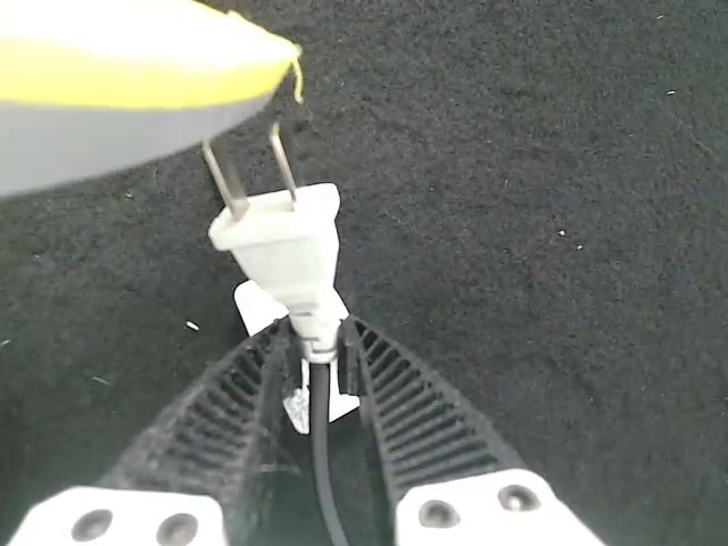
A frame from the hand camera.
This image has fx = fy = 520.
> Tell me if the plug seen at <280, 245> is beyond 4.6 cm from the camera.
yes
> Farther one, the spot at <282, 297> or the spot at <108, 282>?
the spot at <108, 282>
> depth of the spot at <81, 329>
16.0 cm
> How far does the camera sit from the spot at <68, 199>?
16.6 cm
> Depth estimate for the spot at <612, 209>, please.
20.3 cm
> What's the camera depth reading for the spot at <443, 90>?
19.9 cm
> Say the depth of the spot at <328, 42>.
19.4 cm
